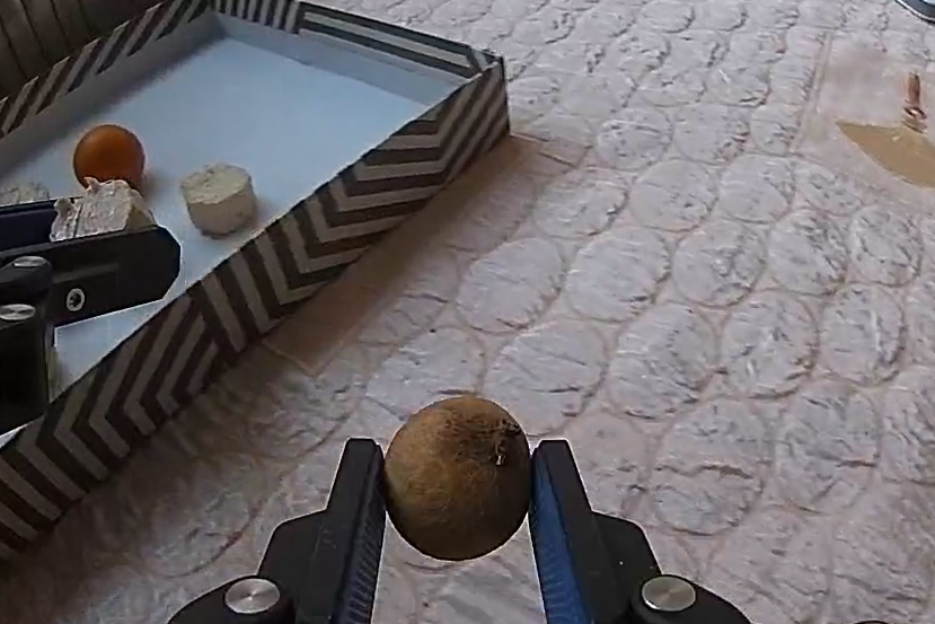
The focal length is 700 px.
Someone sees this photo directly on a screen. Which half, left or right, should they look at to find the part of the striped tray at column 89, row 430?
Left.
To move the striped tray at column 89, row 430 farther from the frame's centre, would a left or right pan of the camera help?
Right.
